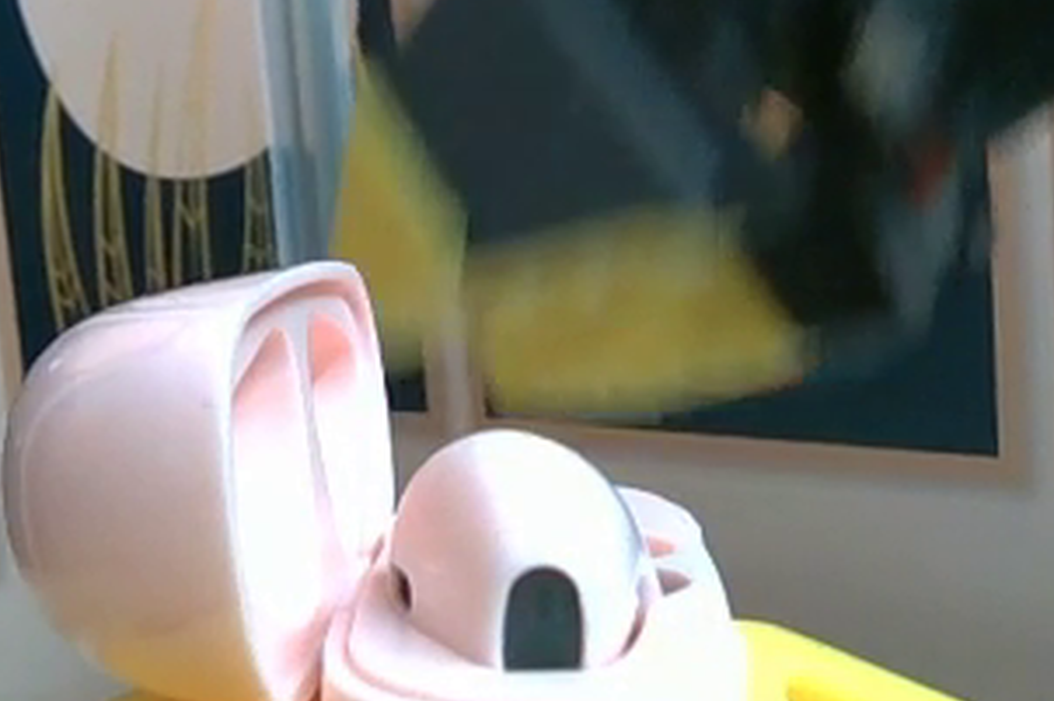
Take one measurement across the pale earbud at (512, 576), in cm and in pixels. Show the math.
True span ≈ 1.2 cm
Edge pixels: (471, 660), (574, 454)
Span in the image = sqrt((574 - 471)^2 + (660 - 454)^2) = 230 px
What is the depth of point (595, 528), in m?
0.07
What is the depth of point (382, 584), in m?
0.07
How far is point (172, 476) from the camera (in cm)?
6.7
